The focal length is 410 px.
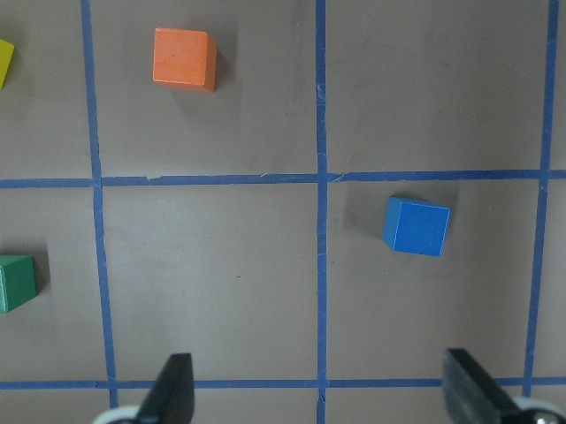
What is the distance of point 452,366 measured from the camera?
0.14 meters

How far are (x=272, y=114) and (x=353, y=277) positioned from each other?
19.9cm

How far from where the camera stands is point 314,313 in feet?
1.52

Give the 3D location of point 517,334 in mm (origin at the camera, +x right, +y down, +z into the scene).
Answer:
(263, 138, 463)

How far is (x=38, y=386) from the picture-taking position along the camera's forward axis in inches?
19.05

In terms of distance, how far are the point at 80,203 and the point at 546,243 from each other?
1.674 ft

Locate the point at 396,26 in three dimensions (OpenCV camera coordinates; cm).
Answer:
(11.4, -18.8, 41.8)

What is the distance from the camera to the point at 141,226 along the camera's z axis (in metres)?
0.45

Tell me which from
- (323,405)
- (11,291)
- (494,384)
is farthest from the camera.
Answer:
(323,405)

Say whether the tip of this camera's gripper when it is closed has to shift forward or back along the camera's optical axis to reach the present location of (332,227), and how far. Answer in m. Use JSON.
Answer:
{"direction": "forward", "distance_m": 0.289}

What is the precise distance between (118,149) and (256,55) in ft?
0.58

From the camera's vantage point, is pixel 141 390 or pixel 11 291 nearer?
pixel 11 291

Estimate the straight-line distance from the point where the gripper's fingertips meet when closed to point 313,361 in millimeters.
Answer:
333

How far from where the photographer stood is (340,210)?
44.6 cm

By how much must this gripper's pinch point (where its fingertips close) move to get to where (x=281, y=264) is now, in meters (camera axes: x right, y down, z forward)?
(-0.015, 0.001, 0.296)

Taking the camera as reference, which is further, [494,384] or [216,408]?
[216,408]

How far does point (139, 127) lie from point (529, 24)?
16.37 inches

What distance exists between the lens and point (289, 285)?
460mm

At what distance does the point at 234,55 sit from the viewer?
0.42m

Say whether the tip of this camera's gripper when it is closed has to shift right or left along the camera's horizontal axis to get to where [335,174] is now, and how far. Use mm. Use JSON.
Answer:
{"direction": "right", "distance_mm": 43}

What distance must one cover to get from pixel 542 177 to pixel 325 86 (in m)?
0.25

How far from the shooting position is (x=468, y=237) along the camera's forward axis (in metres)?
0.45

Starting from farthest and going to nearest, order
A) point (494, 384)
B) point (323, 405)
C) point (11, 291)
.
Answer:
point (323, 405), point (11, 291), point (494, 384)

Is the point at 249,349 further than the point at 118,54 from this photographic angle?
Yes

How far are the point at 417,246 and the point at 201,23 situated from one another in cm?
31.3

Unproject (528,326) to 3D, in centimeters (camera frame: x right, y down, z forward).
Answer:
(27.4, 12.9, 46.1)

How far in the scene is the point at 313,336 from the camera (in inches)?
18.42
